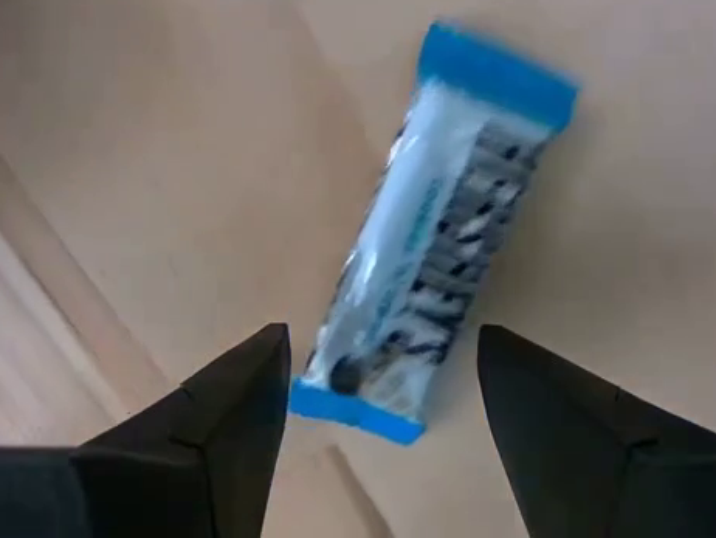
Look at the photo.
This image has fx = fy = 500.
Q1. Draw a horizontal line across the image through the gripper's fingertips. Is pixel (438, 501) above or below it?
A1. below

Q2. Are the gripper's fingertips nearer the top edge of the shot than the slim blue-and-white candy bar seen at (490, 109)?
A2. no

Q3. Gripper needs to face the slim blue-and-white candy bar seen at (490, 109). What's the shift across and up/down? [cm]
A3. 1.9 to the right, then 5.0 up

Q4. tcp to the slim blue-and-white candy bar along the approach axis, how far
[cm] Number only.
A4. 0.8

